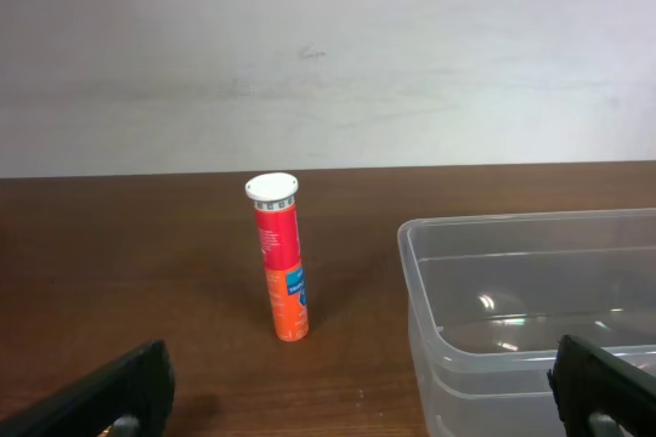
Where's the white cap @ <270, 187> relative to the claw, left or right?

left

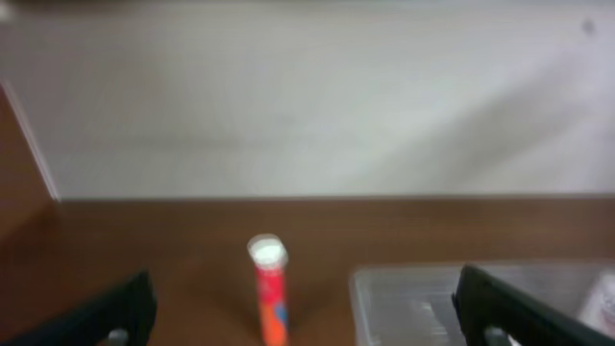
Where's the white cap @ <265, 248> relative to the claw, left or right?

left

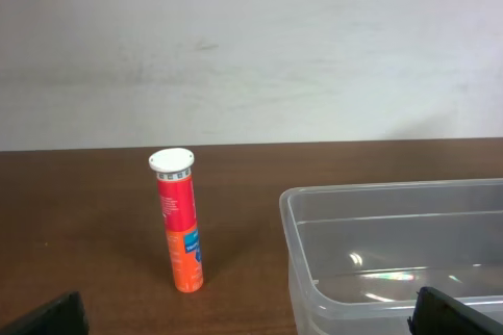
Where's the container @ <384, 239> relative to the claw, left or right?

right

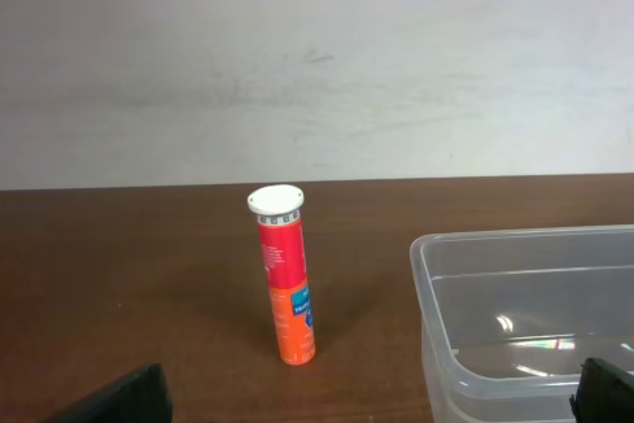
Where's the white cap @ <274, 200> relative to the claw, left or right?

left

